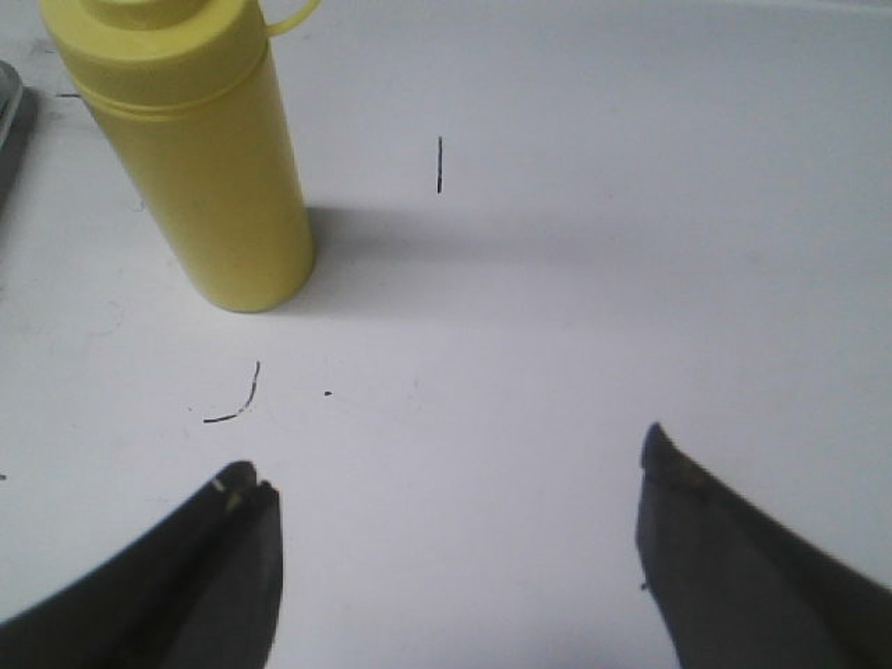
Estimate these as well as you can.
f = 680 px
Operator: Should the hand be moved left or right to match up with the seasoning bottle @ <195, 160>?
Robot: Left for the seasoning bottle @ <195, 160>.
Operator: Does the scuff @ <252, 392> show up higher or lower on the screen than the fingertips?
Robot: The scuff @ <252, 392> is higher in the frame.
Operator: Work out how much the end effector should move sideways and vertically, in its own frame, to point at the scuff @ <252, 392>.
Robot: Move the gripper 9.5 cm to the left and 7.8 cm down.
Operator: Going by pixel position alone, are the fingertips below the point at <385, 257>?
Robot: Yes.
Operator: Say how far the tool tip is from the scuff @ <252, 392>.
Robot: Around 23.4 cm to the scuff @ <252, 392>.
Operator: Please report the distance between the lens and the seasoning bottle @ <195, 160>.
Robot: That's 23.2 cm.
